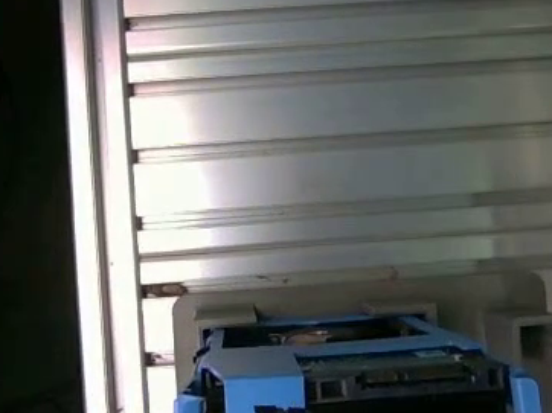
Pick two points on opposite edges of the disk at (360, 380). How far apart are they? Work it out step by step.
Actual size: about 11.5 cm
Edges: (182, 389), (524, 372)
Size in the image = sqrt((524 - 182)^2 + (389 - 372)^2) = 342 px
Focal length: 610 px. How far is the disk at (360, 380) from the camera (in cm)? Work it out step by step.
Depth = focal length * actual size / size in the image = 610 * 11.5 / 342 = 20.5 cm
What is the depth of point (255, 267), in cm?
35.7
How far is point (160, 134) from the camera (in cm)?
35.8
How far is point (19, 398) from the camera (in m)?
1.16
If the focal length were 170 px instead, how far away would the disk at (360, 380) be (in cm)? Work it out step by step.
Depth = focal length * actual size / size in the image = 170 * 11.5 / 342 = 5.7 cm
